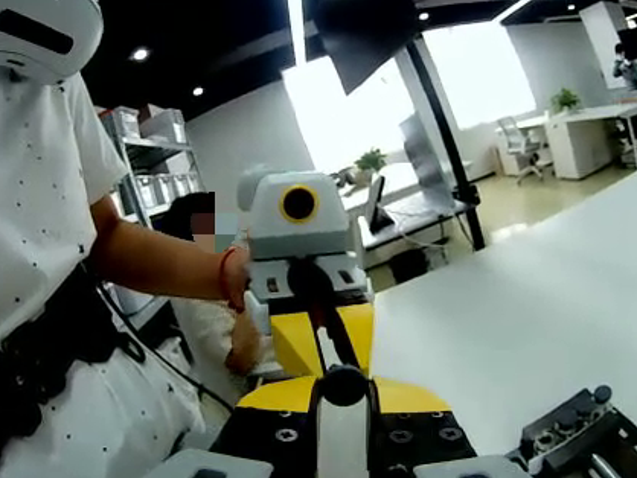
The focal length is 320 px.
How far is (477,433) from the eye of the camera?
27.8 centimetres

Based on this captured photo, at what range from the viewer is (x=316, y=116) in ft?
14.71

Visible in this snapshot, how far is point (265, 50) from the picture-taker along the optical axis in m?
3.78

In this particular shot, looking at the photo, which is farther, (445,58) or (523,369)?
(445,58)

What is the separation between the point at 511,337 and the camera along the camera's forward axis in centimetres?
39.8

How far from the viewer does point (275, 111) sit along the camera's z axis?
4539 millimetres

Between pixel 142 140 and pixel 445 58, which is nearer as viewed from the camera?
pixel 142 140

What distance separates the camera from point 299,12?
9.261ft

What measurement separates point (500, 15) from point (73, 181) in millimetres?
6132

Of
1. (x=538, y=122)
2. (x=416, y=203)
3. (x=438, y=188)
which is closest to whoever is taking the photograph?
(x=438, y=188)

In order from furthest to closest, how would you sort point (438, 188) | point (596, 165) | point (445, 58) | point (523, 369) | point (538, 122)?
point (445, 58) → point (538, 122) → point (596, 165) → point (438, 188) → point (523, 369)

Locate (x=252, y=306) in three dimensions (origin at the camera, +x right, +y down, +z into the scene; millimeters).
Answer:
(-41, 42, 196)

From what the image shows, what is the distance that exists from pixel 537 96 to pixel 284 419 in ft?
19.38

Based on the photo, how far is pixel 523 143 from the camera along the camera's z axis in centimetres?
362.1

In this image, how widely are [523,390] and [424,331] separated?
228mm

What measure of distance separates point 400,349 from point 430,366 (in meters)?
0.08

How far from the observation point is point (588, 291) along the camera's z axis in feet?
1.26

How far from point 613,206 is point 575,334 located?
0.53 metres

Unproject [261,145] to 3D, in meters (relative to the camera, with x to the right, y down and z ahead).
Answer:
(-0.865, -1.395, 4.651)

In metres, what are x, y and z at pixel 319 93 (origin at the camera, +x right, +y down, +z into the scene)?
(-0.005, -2.135, 4.413)

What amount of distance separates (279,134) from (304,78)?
3.085ft

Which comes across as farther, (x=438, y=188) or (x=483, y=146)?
(x=483, y=146)

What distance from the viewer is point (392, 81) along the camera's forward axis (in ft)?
13.88
